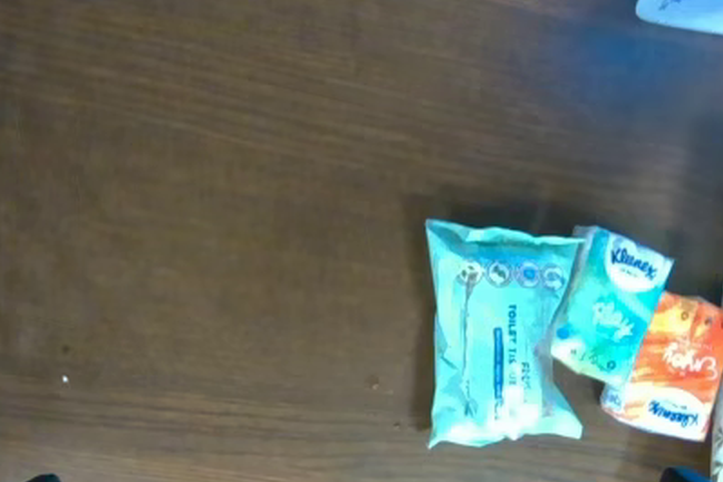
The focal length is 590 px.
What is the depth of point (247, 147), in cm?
31.9
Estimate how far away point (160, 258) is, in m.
0.32
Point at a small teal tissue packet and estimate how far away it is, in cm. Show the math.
Location: (499, 267)
Opposite edges: (502, 229), (506, 438)
Apparent size = sqrt((506 - 502)^2 + (438 - 229)^2) = 209 px
Physical size: about 11.1 cm
Depth = focal length * physical size / apparent size = 590 * 11.1 / 209 = 31.3 cm
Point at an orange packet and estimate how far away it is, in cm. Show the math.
Location: (664, 403)
Opposite edges: (650, 429), (689, 298)
Apparent size = sqrt((689 - 650)^2 + (429 - 298)^2) = 137 px
Physical size: about 7.6 cm
Depth = focal length * physical size / apparent size = 590 * 7.6 / 137 = 32.7 cm
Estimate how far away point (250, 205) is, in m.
0.32
